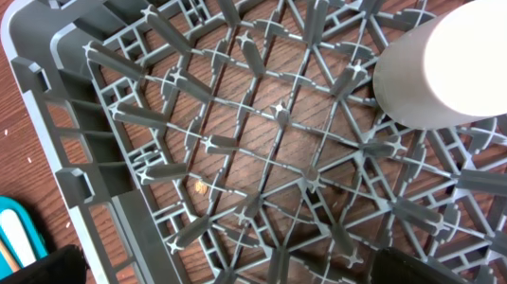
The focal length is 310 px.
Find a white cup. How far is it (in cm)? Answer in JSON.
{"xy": [463, 62], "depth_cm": 15.7}
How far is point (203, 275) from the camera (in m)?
0.298
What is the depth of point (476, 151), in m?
0.240
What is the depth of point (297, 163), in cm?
27.8
